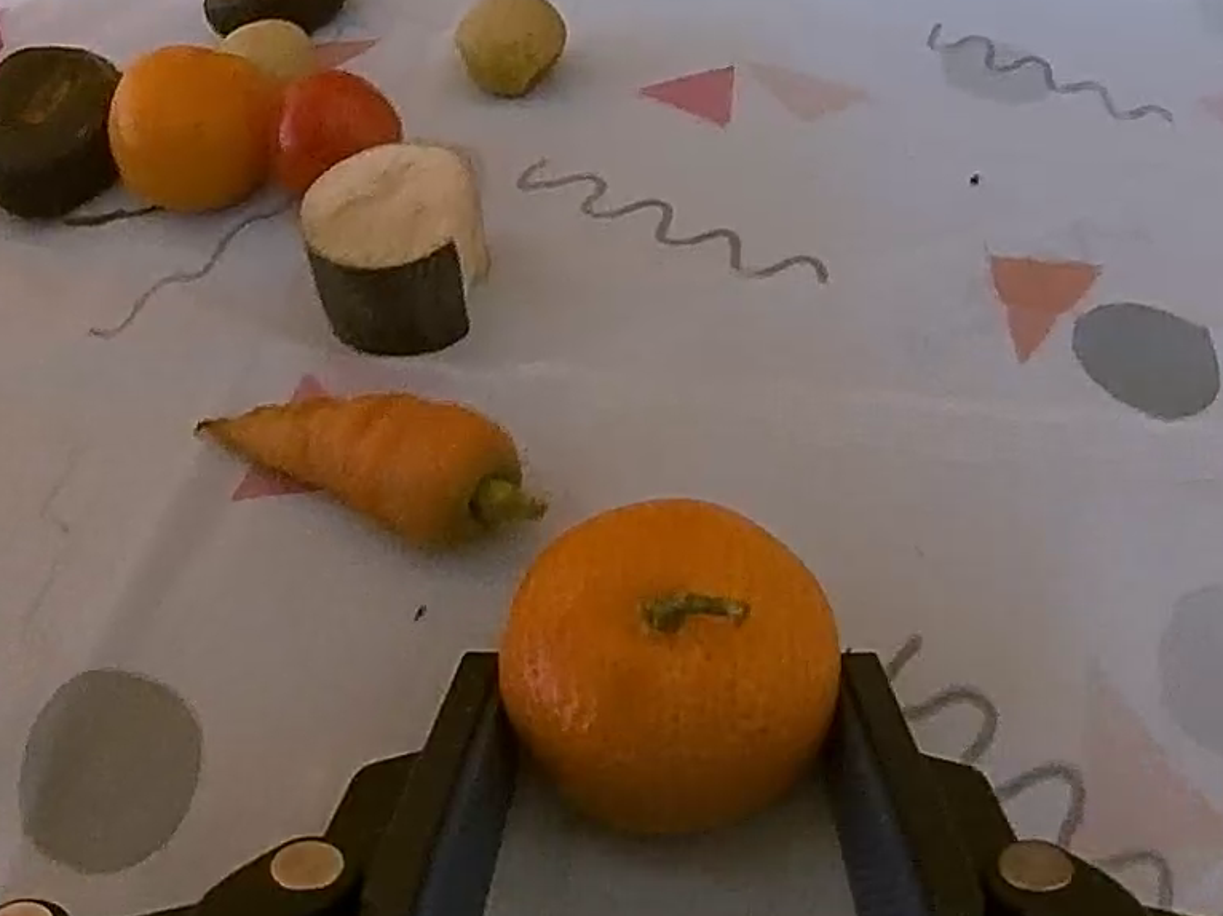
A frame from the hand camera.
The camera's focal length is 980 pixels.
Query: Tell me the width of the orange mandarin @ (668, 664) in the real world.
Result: About 1.5 inches.
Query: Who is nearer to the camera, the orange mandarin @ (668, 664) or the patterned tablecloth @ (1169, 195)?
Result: The orange mandarin.
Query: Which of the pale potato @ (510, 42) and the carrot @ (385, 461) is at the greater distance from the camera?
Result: The pale potato.
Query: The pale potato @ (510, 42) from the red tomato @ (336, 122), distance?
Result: About 2.1 inches.
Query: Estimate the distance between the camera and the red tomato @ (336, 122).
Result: About 7.2 inches.
